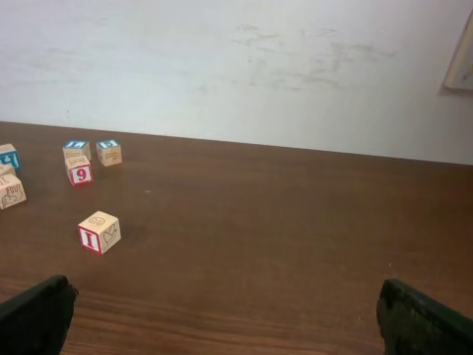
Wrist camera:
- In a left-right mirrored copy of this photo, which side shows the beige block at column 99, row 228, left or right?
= right
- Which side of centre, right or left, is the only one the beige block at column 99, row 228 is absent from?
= right
